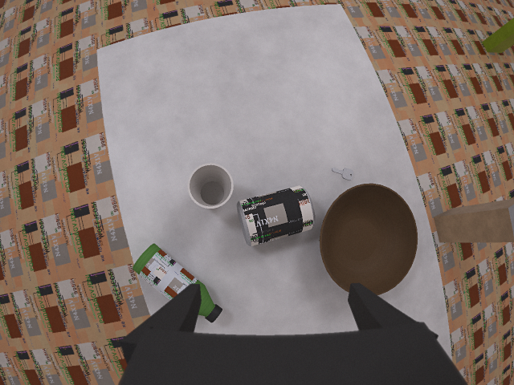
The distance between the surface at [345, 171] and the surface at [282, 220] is 17.9 cm.
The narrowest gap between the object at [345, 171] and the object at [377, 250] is 3.9 cm.
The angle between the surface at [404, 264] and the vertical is 23 degrees.
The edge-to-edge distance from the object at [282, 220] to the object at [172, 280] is 9.5 cm.
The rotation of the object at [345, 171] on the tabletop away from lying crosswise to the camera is 16 degrees.
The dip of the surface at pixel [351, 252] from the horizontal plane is 0 degrees.
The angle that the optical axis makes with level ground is 80 degrees.
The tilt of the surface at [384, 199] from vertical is 34 degrees.
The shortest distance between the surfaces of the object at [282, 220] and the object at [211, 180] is 1.7 cm.
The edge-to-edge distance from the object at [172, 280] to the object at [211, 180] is 9.8 cm.
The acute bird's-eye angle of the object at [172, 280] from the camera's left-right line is 39 degrees.
